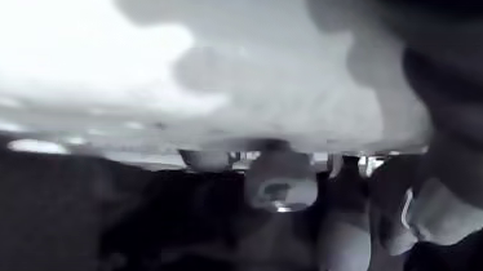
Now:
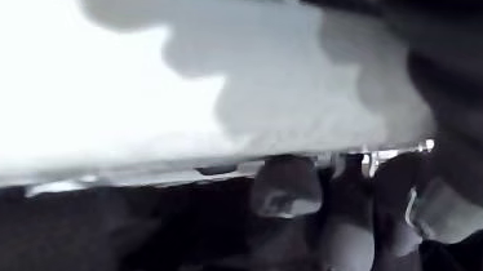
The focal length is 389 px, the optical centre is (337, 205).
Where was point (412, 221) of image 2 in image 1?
on the gripper
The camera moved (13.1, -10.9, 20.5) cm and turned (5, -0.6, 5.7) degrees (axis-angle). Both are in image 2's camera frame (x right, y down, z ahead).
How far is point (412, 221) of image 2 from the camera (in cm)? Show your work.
In image 1: it moves with the camera, so can't triangulate
Estimated depth ~ 8.8 cm
